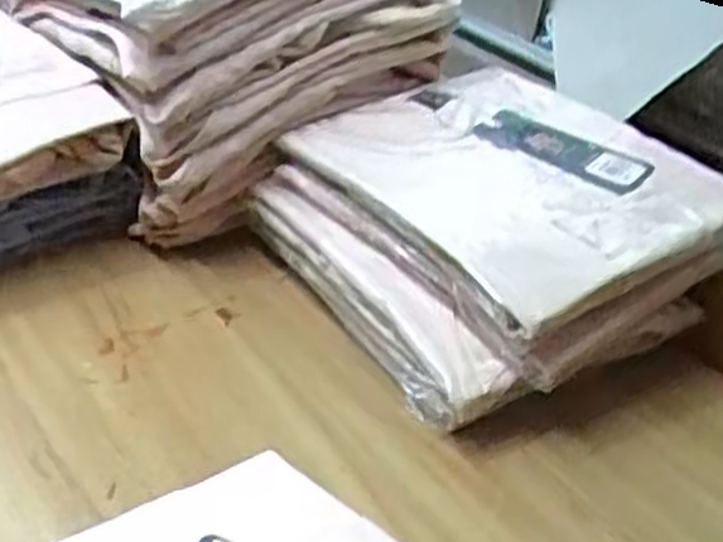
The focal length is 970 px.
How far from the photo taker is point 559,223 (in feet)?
1.979

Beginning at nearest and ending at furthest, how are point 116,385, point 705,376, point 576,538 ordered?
point 576,538 < point 116,385 < point 705,376

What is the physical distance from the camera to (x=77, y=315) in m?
0.614

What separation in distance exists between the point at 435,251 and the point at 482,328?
0.185 ft

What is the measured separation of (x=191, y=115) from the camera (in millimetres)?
627

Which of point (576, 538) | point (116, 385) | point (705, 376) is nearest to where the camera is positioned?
point (576, 538)

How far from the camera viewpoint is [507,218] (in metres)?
0.615

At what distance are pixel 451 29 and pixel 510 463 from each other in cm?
36.7

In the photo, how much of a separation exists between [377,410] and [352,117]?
235 millimetres

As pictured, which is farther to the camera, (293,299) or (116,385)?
(293,299)

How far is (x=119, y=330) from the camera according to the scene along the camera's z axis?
1.983ft

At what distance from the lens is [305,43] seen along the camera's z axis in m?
0.682

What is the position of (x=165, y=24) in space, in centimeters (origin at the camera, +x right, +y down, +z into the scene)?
(-12.6, -15.9, 61.9)

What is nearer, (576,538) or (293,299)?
(576,538)

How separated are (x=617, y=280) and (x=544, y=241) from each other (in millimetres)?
51

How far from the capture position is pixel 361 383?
579 mm

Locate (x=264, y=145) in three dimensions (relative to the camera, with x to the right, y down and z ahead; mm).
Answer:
(-69, -89, 686)

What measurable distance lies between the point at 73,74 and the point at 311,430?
1.023 feet

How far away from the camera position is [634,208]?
2.043 ft

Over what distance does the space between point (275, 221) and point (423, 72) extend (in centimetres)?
19.0

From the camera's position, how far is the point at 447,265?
58.4 centimetres

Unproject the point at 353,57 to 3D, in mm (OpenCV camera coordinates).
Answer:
(-6, -156, 708)
